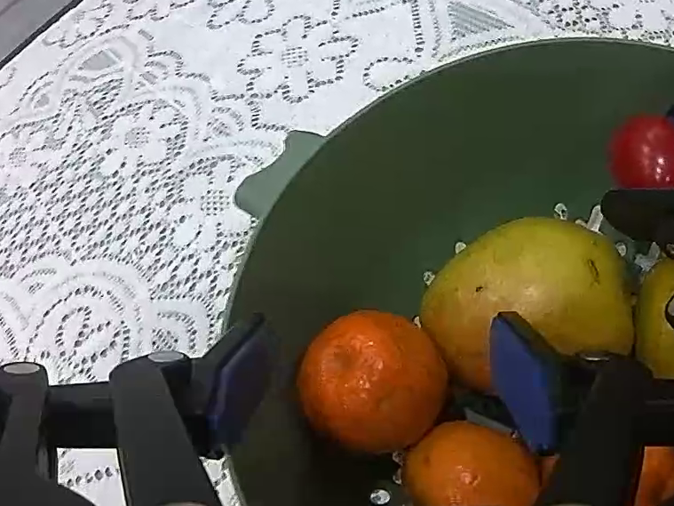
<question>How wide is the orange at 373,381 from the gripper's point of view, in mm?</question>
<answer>about 44 mm</answer>
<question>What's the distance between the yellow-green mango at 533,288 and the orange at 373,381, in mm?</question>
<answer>about 53 mm</answer>
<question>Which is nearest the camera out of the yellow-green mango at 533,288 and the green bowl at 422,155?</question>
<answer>the yellow-green mango</answer>
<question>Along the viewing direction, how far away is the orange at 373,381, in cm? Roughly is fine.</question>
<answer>about 18 cm</answer>
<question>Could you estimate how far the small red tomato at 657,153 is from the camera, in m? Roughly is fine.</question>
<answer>about 0.19 m</answer>
